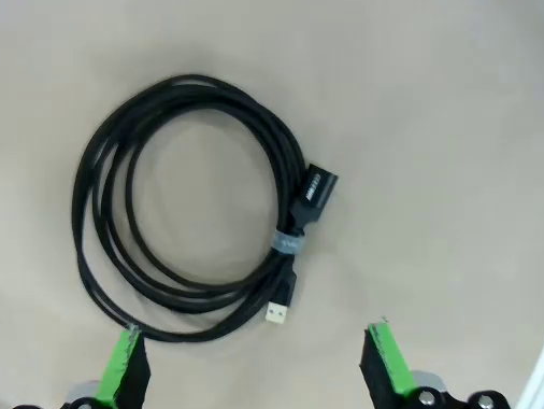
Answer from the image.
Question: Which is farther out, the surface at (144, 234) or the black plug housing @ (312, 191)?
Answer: surface at (144, 234)

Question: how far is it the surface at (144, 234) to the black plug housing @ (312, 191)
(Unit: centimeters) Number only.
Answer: 11.5

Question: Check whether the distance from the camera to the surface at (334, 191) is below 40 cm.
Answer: Yes.

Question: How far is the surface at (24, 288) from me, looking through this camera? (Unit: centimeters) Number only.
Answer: 26.1

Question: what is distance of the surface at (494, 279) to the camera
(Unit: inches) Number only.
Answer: 9.2

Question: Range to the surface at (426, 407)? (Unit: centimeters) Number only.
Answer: 8.8

